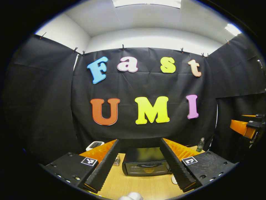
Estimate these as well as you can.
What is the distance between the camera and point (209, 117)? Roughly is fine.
About 70 centimeters
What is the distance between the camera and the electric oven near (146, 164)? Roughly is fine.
About 34 centimeters
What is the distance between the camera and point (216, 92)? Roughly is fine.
About 66 centimeters
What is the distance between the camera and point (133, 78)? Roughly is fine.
About 85 centimeters
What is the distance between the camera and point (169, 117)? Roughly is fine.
About 76 centimeters
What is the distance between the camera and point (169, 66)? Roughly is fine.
About 86 centimeters
